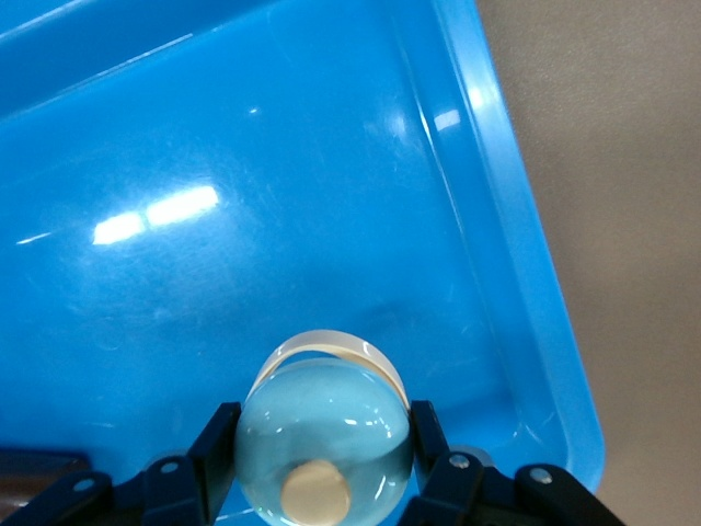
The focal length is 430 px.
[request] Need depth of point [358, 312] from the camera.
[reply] 7.5 in
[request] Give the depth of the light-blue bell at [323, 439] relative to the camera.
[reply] 4.7 in
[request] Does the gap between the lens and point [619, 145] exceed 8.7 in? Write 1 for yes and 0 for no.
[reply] 0
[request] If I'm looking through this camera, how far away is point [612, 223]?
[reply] 7.0 in
